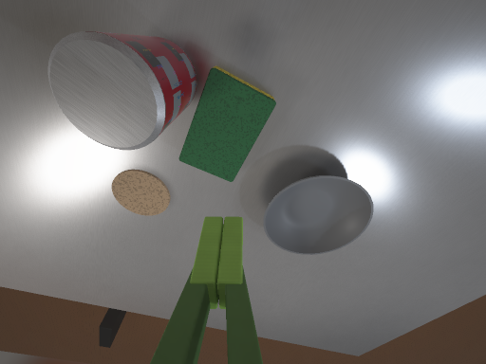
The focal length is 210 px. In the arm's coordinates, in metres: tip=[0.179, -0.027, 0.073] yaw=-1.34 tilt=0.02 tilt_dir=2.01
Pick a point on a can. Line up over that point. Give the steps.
Can: at (121, 85)
Going straight down, the gripper lands at: (236, 140)
Gap right in the image ≈ -0.068 m
Gap up in the image ≈ 0.070 m
Image right, in the arm's axes = (cos(yaw), sin(yaw)) = (cos(-1.34), sin(-1.34)) = (0.229, -0.973)
Image up, in the arm's axes = (-sin(yaw), cos(yaw)) = (0.973, 0.229)
Move = gap right × image right + gap up × image up = -0.068 × (0.229, -0.973) + 0.070 × (0.973, 0.229) = (0.053, 0.082) m
Target = tip + move = (0.179, -0.027) + (0.053, 0.082) = (0.232, 0.055) m
Length of the move = √(0.053² + 0.082²) = 0.098 m
Lined up before the move (within 0.02 m)? 0.098 ≥ 0.02, so no
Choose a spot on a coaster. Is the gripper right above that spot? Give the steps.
Coaster: at (140, 192)
Going straight down, the gripper lands at: (236, 140)
Gap right in the image ≈ -0.145 m
Gap up in the image ≈ -0.095 m
Image right, in the arm's axes = (cos(yaw), sin(yaw)) = (cos(-1.34), sin(-1.34)) = (0.229, -0.973)
Image up, in the arm's axes = (-sin(yaw), cos(yaw)) = (0.973, 0.229)
Move = gap right × image right + gap up × image up = -0.145 × (0.229, -0.973) + (-0.095) × (0.973, 0.229) = (-0.126, 0.119) m
Target = tip + move = (0.179, -0.027) + (-0.126, 0.119) = (0.053, 0.092) m
Length of the move = √((-0.126)² + 0.119²) = 0.173 m
Lined up (within 0.02 m)? 0.173 ≥ 0.02, so no
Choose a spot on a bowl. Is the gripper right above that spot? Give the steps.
Bowl: at (318, 214)
Going straight down, the gripper lands at: (236, 140)
Gap right in the image ≈ 0.129 m
Gap up in the image ≈ -0.130 m
Image right, in the arm's axes = (cos(yaw), sin(yaw)) = (cos(-1.34), sin(-1.34)) = (0.229, -0.973)
Image up, in the arm's axes = (-sin(yaw), cos(yaw)) = (0.973, 0.229)
Move = gap right × image right + gap up × image up = 0.129 × (0.229, -0.973) + (-0.130) × (0.973, 0.229) = (-0.097, -0.155) m
Target = tip + move = (0.179, -0.027) + (-0.097, -0.155) = (0.082, -0.182) m
Length of the move = √((-0.097)² + (-0.155)²) = 0.183 m
Lined up (within 0.02 m)? 0.183 ≥ 0.02, so no
